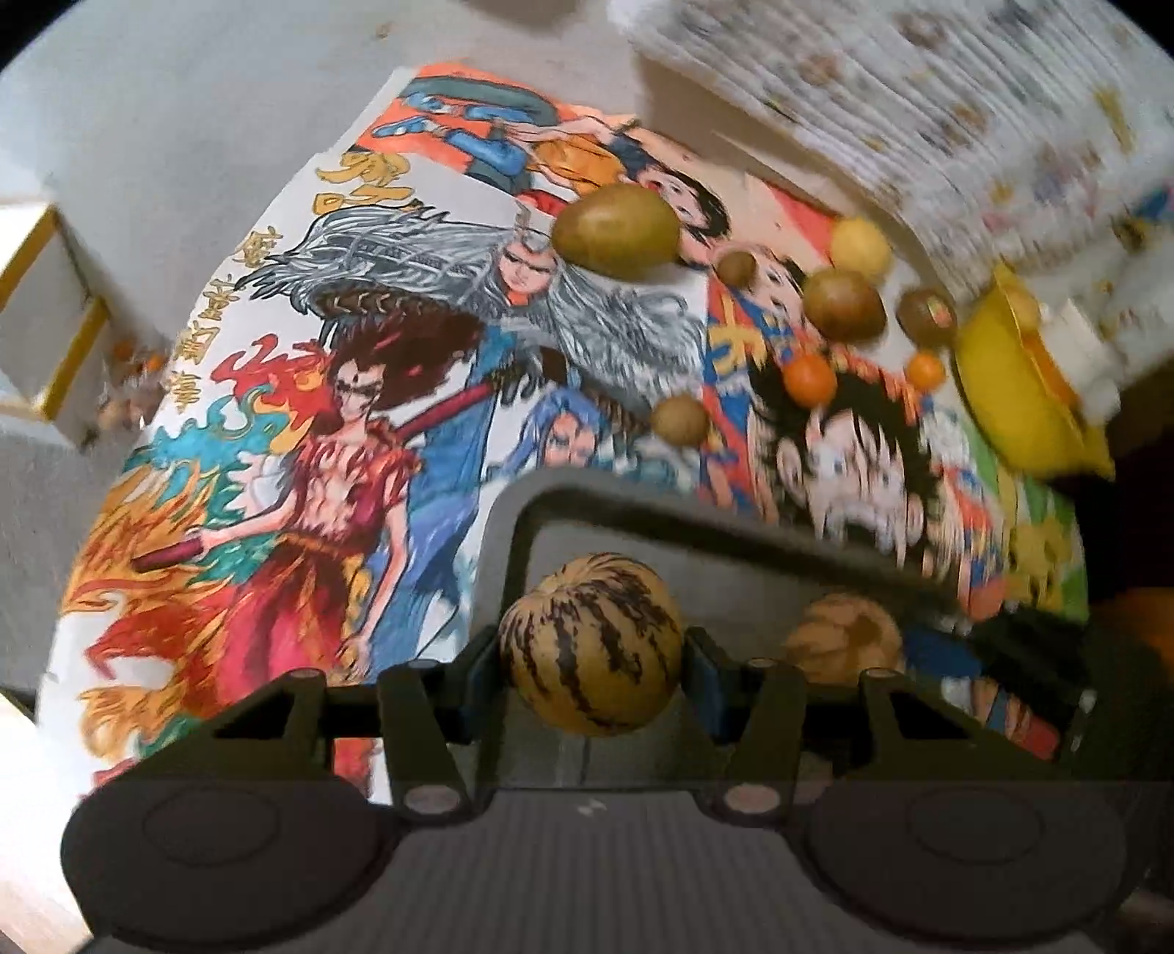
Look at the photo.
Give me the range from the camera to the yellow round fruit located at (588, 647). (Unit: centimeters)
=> Close to 12.7 centimetres.
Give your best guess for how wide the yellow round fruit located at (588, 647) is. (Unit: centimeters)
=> Close to 4.7 centimetres.
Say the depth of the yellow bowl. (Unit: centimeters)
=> The yellow bowl sits about 34.8 centimetres away.
